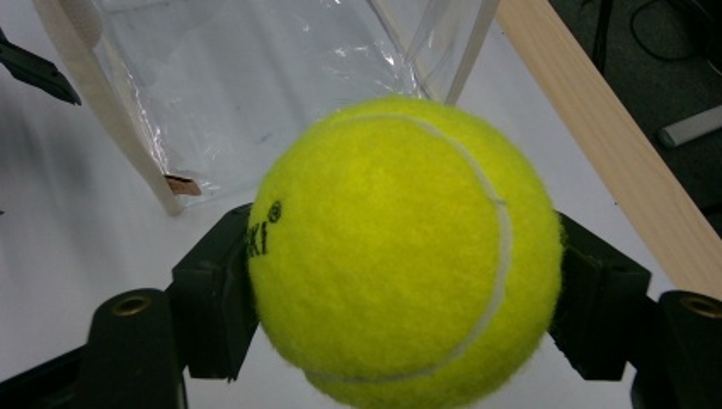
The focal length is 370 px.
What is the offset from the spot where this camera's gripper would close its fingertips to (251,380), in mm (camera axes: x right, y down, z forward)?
(-83, 114, 139)

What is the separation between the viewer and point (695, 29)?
1347 mm

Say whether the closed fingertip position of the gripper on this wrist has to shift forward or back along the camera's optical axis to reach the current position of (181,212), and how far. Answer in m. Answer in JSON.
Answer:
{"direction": "forward", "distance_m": 0.170}

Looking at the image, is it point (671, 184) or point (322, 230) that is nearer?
point (322, 230)

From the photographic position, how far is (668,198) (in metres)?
0.362

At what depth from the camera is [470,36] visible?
252mm

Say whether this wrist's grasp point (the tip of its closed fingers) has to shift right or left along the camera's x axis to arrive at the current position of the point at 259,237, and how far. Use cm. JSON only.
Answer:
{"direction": "left", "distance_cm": 2.9}

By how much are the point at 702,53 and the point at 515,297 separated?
1.808 metres

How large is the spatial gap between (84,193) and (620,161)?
480 millimetres

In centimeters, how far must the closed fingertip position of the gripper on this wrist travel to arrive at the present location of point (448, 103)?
23.0

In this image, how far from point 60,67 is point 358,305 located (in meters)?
0.376

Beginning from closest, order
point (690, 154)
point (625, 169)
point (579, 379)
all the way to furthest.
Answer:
point (579, 379) → point (625, 169) → point (690, 154)

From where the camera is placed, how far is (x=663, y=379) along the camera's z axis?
0.061 metres

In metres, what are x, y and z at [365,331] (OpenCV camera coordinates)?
(0.001, 0.021, 0.061)

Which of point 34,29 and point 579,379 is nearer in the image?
point 579,379

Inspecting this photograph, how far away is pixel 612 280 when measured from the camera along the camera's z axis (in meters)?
0.067

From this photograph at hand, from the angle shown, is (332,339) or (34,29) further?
(34,29)

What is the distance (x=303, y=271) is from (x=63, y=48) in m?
0.139

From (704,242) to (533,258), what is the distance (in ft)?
1.363

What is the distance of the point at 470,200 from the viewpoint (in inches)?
2.41

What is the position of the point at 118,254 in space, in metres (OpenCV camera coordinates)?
(-0.176, 0.037, 0.267)

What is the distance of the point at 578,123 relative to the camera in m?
0.377

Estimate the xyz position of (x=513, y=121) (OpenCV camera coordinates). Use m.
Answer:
(0.143, -0.077, 0.345)

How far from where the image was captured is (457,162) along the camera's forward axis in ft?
0.209

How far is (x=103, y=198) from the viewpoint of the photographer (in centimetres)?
27.8

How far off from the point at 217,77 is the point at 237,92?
0.079 ft

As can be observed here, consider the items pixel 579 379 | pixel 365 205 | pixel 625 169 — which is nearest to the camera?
pixel 365 205
